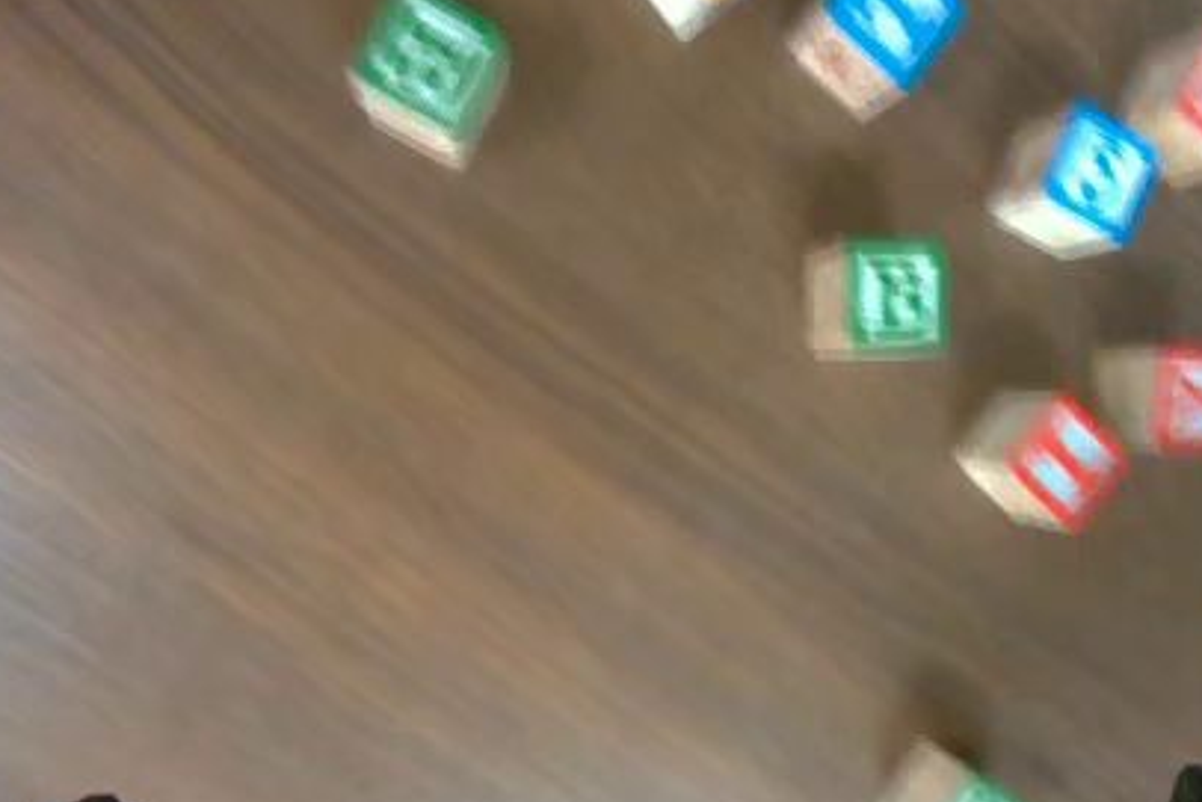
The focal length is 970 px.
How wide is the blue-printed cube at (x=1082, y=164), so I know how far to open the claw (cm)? Approx. 4.4 cm
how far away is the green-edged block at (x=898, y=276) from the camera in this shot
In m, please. Approx. 0.278 m
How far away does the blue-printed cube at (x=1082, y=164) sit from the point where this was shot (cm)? Approx. 28.5 cm
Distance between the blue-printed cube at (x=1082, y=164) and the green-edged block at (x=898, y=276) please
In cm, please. Approx. 6.7 cm
